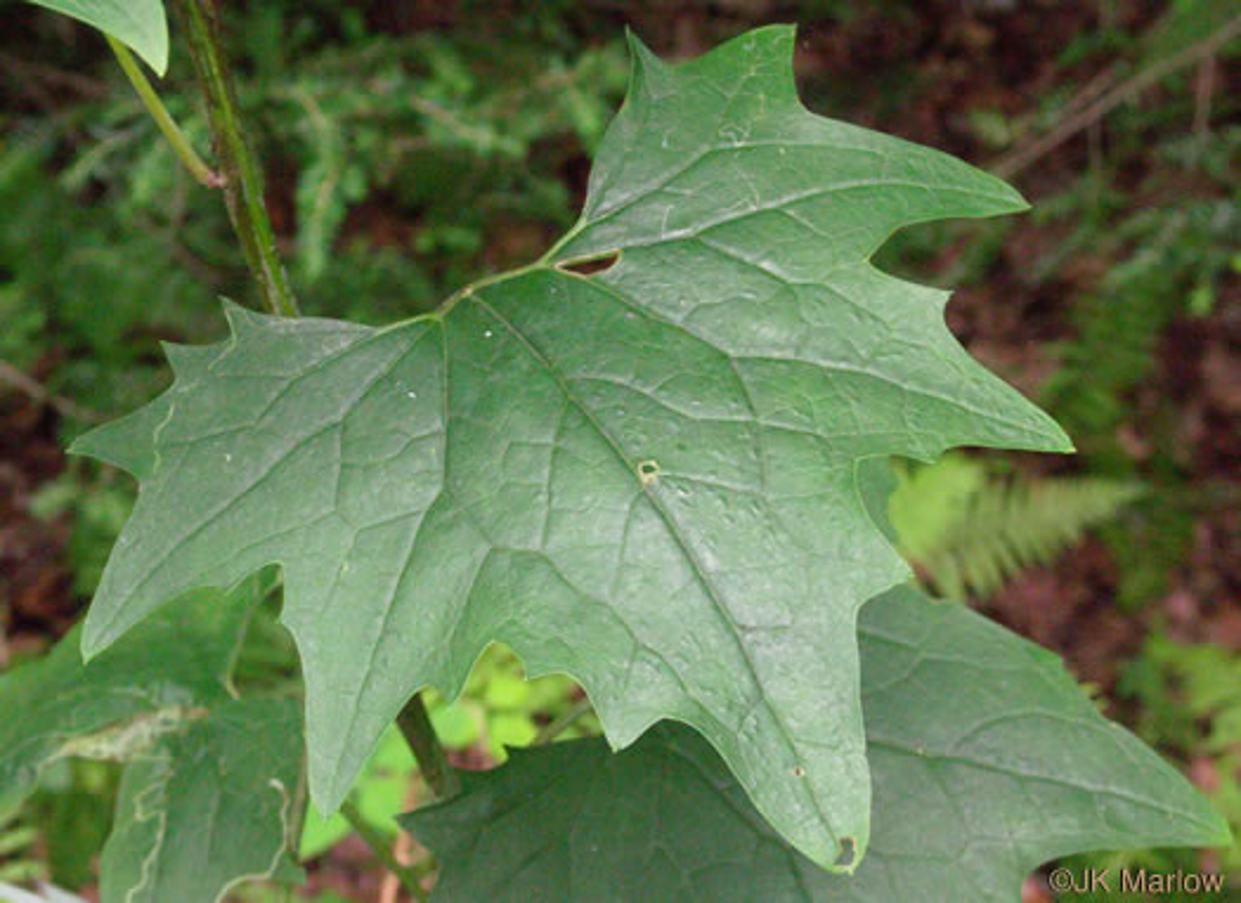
How far is it from the fern frond @ (993, 521) over to the leaf midrib @ (672, 533) in cm? Number only.
54.3
What's the distance from my viewpoint to point (904, 677) in cm? Number only.
31.9
Estimate the distance between the camera and the fern frond @ (993, 521). [cm] Number only.
76.5
If I drew a straight line from point (663, 379) to point (904, 677), how long would it be in cm? Number only.
9.2
Which is farther from the spot the photo was taken from, point (663, 379) or point (289, 748)?
point (289, 748)
Where along the depth axis is the leaf midrib @ (672, 533), counting from the camera in cm? Number only.
25.0
Let me know whether point (369, 417) is farther from the camera than 40 centimetres.
no
